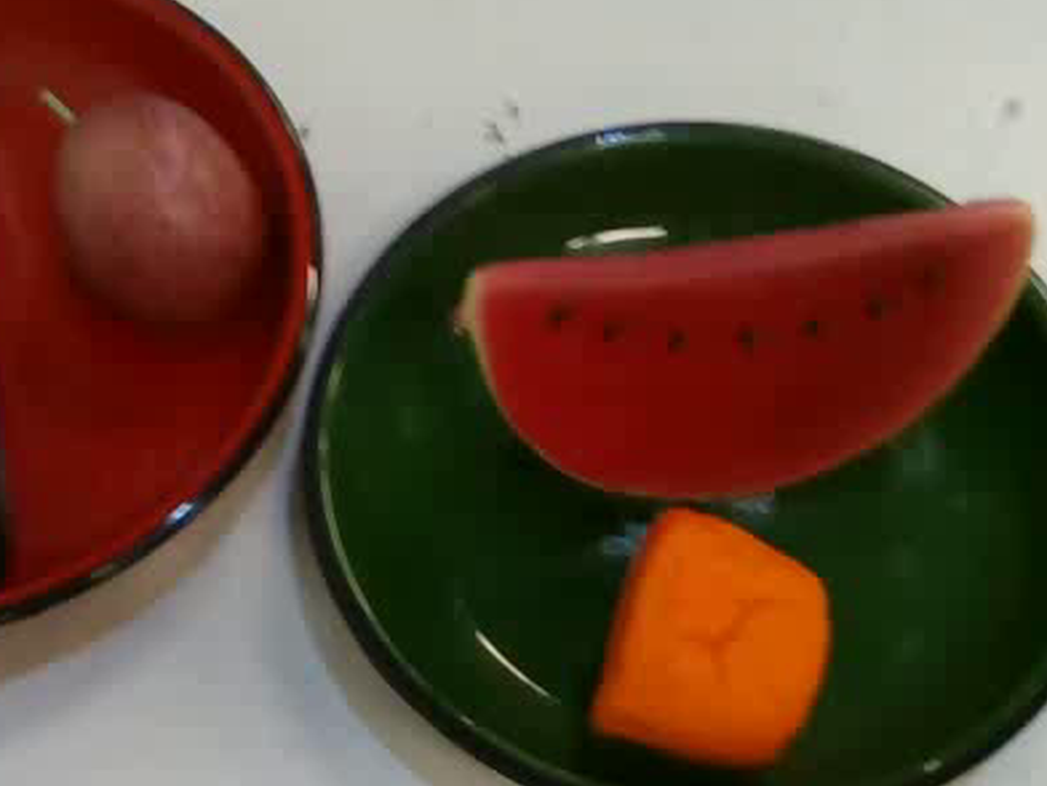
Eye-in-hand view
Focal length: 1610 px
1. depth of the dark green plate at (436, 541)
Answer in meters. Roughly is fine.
Approximately 0.46 m
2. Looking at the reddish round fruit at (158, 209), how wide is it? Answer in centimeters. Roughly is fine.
Approximately 6 cm
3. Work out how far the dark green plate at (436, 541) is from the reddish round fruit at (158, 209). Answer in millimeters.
Approximately 120 mm
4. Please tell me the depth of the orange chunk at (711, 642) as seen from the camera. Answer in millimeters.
Approximately 397 mm
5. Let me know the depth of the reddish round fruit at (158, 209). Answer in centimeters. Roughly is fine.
Approximately 45 cm
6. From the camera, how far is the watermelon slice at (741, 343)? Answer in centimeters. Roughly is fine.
Approximately 42 cm
